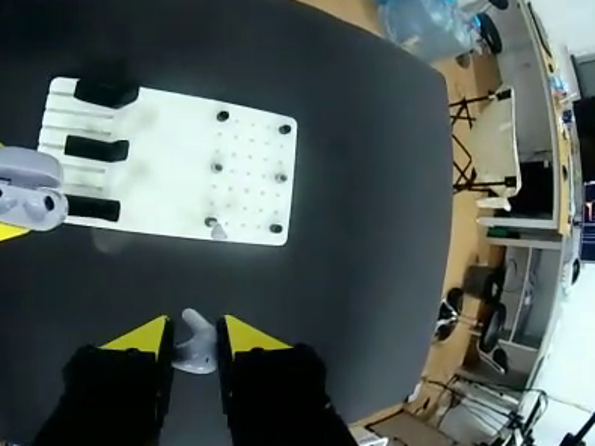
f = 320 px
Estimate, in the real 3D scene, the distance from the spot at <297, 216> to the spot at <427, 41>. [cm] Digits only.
161.3
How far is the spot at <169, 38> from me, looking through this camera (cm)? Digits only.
30.8
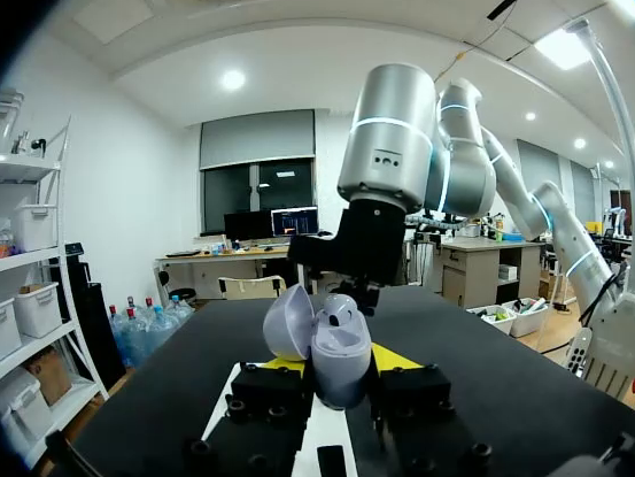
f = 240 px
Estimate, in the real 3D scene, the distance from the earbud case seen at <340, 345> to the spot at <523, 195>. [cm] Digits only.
68.6
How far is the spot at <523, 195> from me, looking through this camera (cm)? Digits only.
47.5
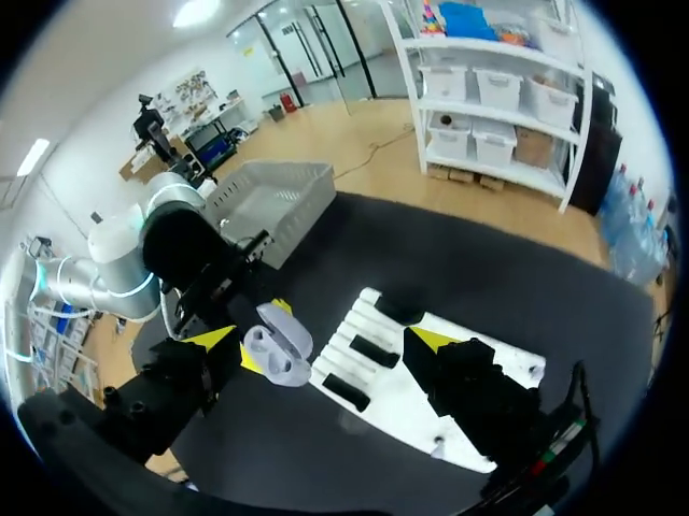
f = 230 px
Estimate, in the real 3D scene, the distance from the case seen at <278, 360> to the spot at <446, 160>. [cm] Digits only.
166.3
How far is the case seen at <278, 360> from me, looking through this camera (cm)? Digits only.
12.9
